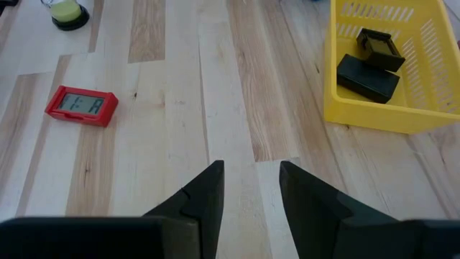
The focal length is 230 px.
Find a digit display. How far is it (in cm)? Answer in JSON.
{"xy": [80, 103], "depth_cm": 24.9}
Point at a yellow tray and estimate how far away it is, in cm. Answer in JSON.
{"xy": [412, 17], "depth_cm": 25.4}
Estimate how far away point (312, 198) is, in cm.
7.2
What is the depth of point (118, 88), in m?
0.270
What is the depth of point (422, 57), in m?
0.241
